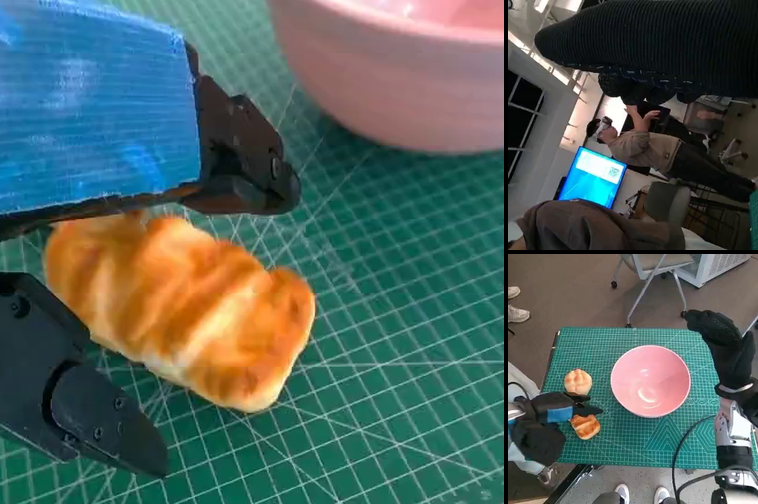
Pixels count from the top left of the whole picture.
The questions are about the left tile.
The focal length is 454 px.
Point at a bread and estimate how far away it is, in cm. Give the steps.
Location: (182, 308)
Edges: (49, 238), (297, 358)
Size in pixels = √((297 − 49)² + (358 − 238)²) = 276 px
Actual size ≈ 10.4 cm
Depth = focal length × actual size / size in pixels = 454 × 10.4 / 276 = 17.1 cm
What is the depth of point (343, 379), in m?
0.181
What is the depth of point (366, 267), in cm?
20.8
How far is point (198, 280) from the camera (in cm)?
16.3
